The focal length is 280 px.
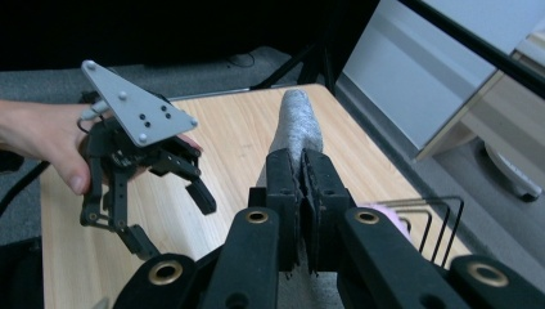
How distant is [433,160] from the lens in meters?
1.584

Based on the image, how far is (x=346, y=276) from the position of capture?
6.9 cm

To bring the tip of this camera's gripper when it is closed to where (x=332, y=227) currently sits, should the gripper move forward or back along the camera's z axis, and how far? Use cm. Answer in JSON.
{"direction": "back", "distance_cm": 3.6}

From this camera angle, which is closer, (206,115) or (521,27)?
(206,115)

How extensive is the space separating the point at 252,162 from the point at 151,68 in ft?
4.133

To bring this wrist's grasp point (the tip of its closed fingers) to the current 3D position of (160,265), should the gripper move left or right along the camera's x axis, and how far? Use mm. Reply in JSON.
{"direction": "left", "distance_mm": 32}

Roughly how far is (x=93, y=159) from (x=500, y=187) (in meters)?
1.957

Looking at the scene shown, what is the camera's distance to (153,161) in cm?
27.1

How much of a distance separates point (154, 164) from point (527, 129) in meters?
1.423

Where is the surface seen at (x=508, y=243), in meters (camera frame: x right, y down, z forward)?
(1.105, 0.419, 1.297)

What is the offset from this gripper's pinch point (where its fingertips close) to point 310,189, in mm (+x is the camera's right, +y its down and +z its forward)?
(3, 4, -26)

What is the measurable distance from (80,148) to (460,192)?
1.691 metres

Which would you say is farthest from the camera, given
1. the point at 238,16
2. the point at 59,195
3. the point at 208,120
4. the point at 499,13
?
the point at 238,16

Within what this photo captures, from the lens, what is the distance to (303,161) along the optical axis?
0.353ft

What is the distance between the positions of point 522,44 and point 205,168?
1274mm

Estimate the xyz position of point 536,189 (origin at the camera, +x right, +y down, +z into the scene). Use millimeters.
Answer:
(1404, 189, 1474)

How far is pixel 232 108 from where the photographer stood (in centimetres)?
58.4

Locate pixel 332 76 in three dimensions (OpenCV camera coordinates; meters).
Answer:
(0.341, -0.439, 1.579)

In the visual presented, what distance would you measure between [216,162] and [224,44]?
4.239 ft

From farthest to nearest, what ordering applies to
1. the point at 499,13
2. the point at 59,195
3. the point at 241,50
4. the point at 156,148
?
the point at 241,50 > the point at 499,13 > the point at 59,195 > the point at 156,148

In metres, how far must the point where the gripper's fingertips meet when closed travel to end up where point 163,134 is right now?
0.148

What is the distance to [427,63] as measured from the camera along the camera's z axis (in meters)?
1.368

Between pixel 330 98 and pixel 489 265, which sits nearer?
pixel 489 265

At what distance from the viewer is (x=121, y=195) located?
0.792ft

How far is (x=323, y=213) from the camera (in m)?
0.075

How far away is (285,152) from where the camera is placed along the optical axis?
112 millimetres

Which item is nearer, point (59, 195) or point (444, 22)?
point (59, 195)
